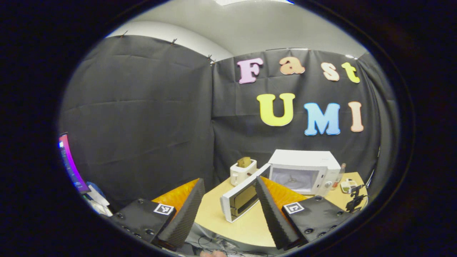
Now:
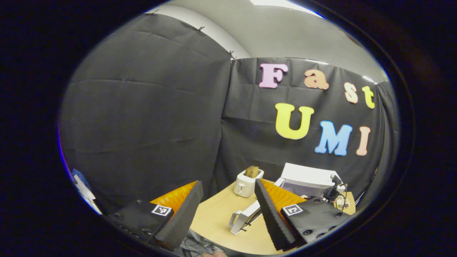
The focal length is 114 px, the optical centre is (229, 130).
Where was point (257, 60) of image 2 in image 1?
[234, 59]
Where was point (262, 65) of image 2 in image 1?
[238, 63]
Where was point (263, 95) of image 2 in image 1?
[244, 90]
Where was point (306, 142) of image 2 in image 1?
[294, 126]
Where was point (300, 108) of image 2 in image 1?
[281, 96]
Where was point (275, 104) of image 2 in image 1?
[256, 97]
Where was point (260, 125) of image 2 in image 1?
[247, 118]
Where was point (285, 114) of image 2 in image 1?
[267, 104]
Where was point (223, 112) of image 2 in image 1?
[212, 113]
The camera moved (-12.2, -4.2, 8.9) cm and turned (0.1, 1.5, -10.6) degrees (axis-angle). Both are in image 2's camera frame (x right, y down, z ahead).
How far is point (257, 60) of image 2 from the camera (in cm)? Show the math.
In image 1: (234, 59)
Lens distortion: too large to triangulate
Depth by eye ≈ 108.7 cm
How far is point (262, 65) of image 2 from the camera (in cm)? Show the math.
In image 1: (238, 63)
Lens distortion: too large to triangulate
Depth by eye ≈ 105.5 cm
